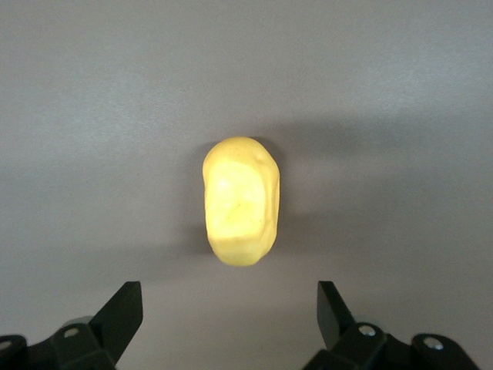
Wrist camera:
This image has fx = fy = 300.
measured fingertip distance to the potato at (239, 200): 3 inches
